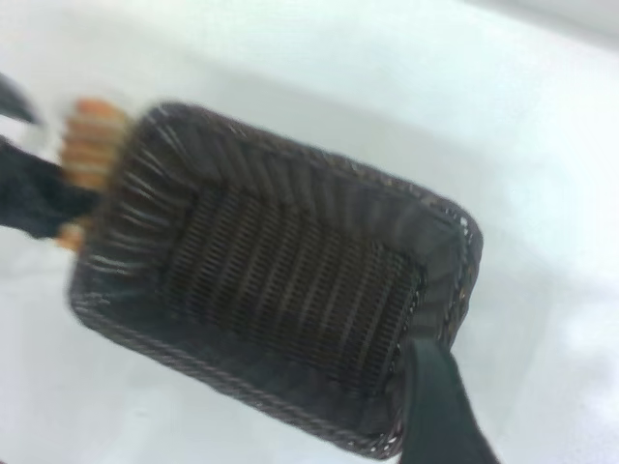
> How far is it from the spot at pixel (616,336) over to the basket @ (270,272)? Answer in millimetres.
About 292 mm, straight-line.
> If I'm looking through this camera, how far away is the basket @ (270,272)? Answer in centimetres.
I'd say 53.2 cm.
